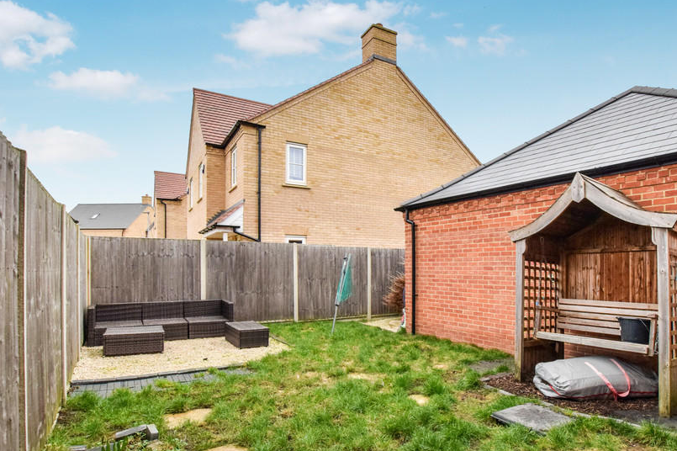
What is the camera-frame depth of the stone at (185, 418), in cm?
298.0
